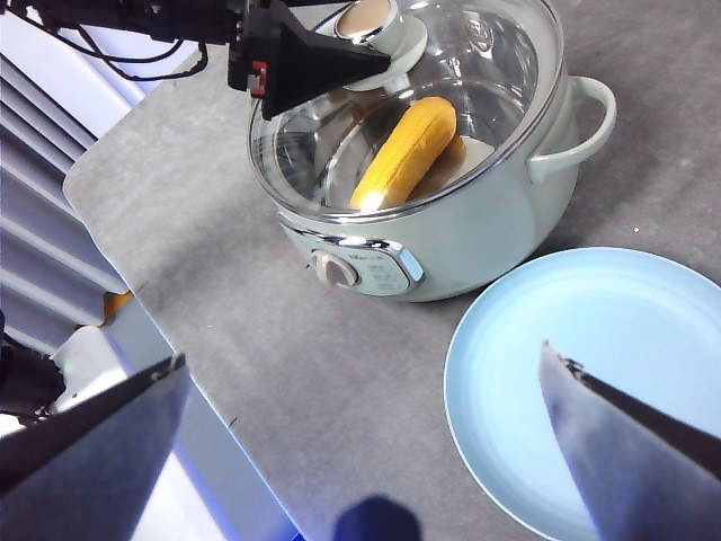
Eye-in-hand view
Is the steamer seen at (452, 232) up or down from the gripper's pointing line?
down
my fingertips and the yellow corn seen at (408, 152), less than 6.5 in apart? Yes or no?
no
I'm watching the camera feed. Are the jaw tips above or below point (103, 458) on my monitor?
above
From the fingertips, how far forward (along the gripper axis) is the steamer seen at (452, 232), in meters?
about 0.203 m
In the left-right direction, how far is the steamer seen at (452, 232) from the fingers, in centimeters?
right 5.5 cm
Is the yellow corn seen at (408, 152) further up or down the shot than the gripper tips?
up
